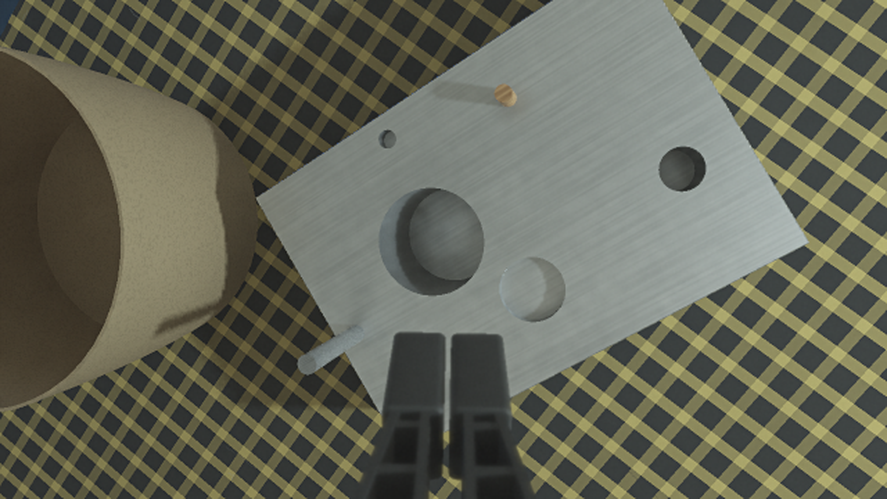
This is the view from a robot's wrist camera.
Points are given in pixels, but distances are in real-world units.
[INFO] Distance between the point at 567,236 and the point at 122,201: 17.8 centimeters
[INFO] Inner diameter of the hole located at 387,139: 0.8 centimeters
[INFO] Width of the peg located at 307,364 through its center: 0.8 centimeters
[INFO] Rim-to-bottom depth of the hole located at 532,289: 0.5 centimeters
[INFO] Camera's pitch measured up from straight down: 13°
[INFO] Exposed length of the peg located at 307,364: 5.5 centimeters
